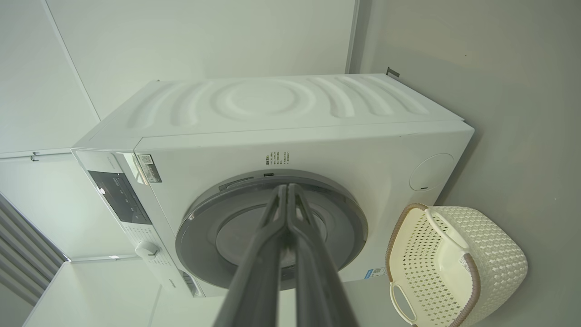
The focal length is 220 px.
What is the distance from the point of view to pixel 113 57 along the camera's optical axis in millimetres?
766

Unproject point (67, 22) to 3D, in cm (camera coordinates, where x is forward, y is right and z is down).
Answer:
(68.0, -71.3, -45.7)

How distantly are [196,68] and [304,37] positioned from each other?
41.0 cm

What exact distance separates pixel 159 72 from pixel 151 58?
52 millimetres

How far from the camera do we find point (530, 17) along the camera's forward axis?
28.4 cm

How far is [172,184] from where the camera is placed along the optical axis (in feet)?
1.219

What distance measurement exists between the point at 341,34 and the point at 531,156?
697 mm

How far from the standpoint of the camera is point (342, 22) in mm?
800

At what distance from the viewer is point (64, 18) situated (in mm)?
672

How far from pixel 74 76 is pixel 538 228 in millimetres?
1284

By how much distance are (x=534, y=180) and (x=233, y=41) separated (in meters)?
0.861

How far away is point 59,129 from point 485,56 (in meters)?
1.353

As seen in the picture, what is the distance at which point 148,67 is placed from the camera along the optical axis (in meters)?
0.802

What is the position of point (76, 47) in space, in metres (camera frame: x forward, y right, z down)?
(0.724, -0.719, -0.395)

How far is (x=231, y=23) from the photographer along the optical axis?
2.502 ft

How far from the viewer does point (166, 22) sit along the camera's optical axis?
732mm

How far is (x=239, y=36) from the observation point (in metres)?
0.785

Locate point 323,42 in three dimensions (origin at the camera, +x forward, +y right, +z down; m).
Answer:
(0.821, 0.124, -0.445)
